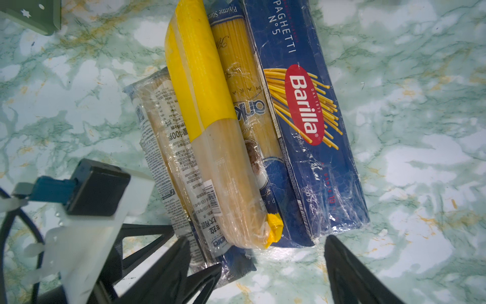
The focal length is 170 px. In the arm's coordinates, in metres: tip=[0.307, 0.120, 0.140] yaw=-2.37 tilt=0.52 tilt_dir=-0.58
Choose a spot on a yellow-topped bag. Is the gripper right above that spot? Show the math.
Yellow-topped bag: pixel (196, 72)
Going straight down, the gripper lands at: (264, 204)
Offset right in the picture ≈ -0.068 m
Offset up in the picture ≈ 0.126 m
Picture right, in the arm's axes = (cos(yaw), sin(yaw)) = (cos(-2.37), sin(-2.37)) = (-0.717, -0.697)
Picture up, in the arm's axes = (-sin(yaw), cos(yaw)) = (0.697, -0.717)
Move = offset right · picture right + offset up · picture up = -0.068 · (-0.717, -0.697) + 0.126 · (0.697, -0.717) = (0.137, -0.043) m
New position = tip + move = (0.307, 0.120) + (0.137, -0.043) = (0.444, 0.077) m
Distance to move = √(0.137² + (-0.043)²) = 0.144 m
Lined up (within 0.02 m)? 0.144 ≥ 0.02, so no
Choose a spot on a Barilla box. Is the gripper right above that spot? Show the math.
Barilla box: pixel (299, 91)
Going straight down, the gripper lands at: (264, 204)
Offset right in the picture ≈ 0.037 m
Offset up in the picture ≈ 0.109 m
Picture right, in the arm's axes = (cos(yaw), sin(yaw)) = (cos(-2.37), sin(-2.37)) = (-0.717, -0.697)
Picture up, in the arm's axes = (-sin(yaw), cos(yaw)) = (0.697, -0.717)
Move = offset right · picture right + offset up · picture up = 0.037 · (-0.717, -0.697) + 0.109 · (0.697, -0.717) = (0.049, -0.104) m
New position = tip + move = (0.307, 0.120) + (0.049, -0.104) = (0.356, 0.016) m
Distance to move = √(0.049² + (-0.104)²) = 0.115 m
Lined up (within 0.02 m)? 0.115 ≥ 0.02, so no
